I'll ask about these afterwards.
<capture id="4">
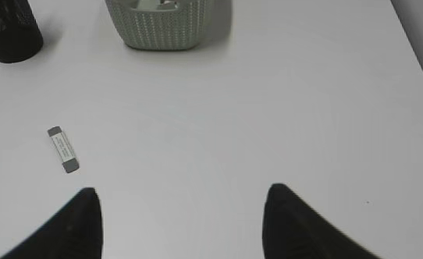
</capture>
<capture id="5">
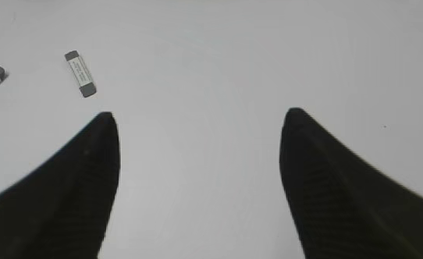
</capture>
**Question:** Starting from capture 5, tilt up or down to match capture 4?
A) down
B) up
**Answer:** B

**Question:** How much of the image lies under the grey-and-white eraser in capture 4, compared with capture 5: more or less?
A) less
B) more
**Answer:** A

